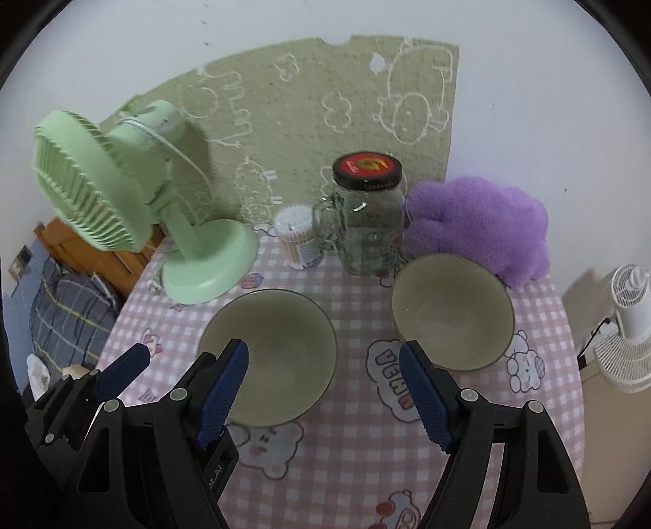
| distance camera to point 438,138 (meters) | 0.258 |
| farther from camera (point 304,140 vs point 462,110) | point 304,140 |
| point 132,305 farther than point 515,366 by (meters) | 0.121 |
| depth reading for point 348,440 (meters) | 0.201 |
